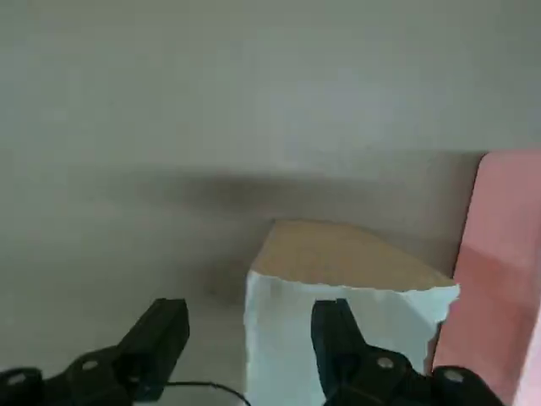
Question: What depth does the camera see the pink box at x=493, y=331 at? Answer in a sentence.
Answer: That's 215 millimetres.

